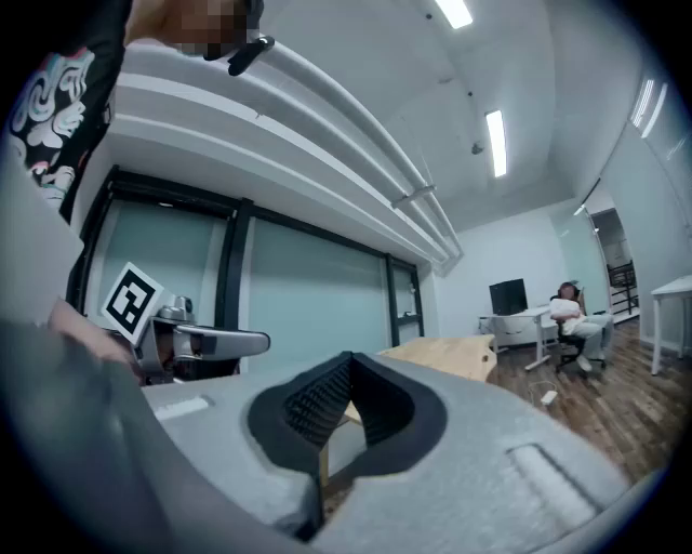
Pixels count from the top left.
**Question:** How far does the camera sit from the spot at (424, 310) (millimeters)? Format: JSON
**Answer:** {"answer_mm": 2472}

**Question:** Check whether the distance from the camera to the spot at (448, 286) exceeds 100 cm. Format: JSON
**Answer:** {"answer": true}

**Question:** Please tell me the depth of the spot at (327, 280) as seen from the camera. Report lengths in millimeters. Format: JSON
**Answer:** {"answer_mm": 1392}

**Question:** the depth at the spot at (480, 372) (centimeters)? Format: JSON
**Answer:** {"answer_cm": 53.8}

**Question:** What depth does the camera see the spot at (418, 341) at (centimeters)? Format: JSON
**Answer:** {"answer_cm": 140.2}

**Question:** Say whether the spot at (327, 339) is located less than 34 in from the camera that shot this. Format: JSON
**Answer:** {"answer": false}

